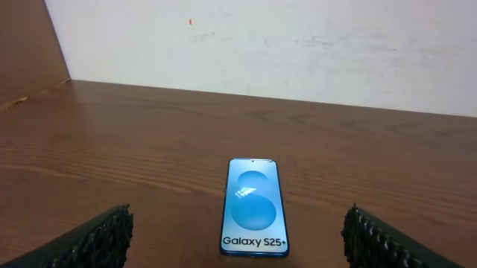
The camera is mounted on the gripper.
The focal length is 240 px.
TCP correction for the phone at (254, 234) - 1.7 cm to the right, then 14.8 cm down
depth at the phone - 27.1 cm
